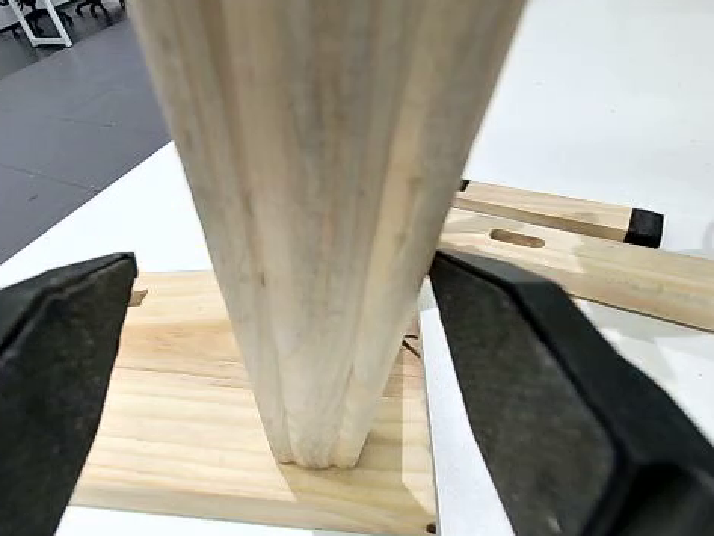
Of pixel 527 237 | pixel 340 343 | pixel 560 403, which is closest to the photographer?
pixel 560 403

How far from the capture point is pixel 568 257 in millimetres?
241

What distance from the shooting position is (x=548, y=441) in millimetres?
68

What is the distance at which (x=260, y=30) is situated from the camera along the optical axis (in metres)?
0.05

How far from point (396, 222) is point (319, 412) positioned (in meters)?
0.08

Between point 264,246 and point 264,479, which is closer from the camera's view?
point 264,246

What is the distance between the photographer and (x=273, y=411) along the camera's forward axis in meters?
0.14

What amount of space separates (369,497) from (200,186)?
14.0 centimetres

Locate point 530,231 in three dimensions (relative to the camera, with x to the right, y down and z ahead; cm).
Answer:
(9.3, -2.0, 25.7)

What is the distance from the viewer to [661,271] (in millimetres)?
225

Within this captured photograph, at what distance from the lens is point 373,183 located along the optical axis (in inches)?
2.68

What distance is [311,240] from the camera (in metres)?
0.08

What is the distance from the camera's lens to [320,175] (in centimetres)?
6.6

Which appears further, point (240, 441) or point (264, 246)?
point (240, 441)

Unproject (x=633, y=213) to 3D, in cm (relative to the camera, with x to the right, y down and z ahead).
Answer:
(14.8, -3.0, 26.3)

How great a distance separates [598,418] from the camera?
0.200 ft

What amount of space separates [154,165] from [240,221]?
0.40 m

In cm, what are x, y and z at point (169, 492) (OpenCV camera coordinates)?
(-7.2, 8.6, 17.2)

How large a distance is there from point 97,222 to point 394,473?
12.50 inches

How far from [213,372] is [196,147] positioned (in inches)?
6.54

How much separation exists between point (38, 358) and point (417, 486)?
14.1 cm

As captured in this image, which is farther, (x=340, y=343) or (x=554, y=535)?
(x=340, y=343)

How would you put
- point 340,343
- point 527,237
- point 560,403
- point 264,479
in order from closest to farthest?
point 560,403
point 340,343
point 264,479
point 527,237
